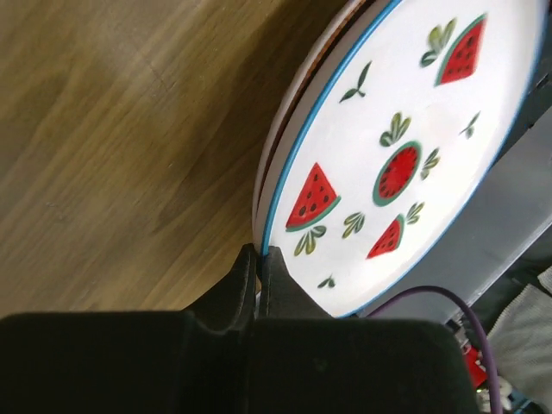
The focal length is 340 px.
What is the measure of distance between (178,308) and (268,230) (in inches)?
4.48

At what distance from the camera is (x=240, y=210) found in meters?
0.198

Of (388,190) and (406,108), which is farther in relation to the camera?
(388,190)

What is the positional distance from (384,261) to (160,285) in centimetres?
15.5

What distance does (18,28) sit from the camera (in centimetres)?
10.4

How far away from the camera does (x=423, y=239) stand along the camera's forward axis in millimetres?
257

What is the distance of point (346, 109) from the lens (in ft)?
0.477

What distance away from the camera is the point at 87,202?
0.145 m

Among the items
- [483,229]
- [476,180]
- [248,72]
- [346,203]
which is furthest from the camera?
[483,229]

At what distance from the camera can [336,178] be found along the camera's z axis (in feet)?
0.554

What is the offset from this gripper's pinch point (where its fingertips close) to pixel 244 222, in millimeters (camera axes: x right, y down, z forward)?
(-14, -12, 55)

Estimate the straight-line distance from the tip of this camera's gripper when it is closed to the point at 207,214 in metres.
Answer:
0.052

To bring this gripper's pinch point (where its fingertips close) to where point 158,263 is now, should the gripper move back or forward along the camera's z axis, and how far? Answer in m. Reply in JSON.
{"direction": "forward", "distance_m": 0.037}

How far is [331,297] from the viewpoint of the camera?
0.230m

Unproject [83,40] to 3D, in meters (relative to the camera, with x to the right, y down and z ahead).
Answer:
(-0.066, -0.058, 0.114)

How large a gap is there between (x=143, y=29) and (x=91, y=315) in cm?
12.0

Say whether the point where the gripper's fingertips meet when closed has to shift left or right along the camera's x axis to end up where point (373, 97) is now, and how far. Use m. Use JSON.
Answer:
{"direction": "right", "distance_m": 0.049}

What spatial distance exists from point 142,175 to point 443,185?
19.5 centimetres

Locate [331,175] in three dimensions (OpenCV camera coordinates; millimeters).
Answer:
(26, -17, 164)

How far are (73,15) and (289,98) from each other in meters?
0.075

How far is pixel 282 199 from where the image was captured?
150mm

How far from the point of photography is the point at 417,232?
0.249 m

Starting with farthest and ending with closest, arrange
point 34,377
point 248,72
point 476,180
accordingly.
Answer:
point 476,180, point 248,72, point 34,377

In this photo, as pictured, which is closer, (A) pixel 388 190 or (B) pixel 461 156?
(A) pixel 388 190

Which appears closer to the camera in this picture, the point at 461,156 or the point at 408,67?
the point at 408,67

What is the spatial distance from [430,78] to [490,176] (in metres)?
0.270

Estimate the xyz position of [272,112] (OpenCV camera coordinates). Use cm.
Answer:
(-0.3, -5.0, 17.2)
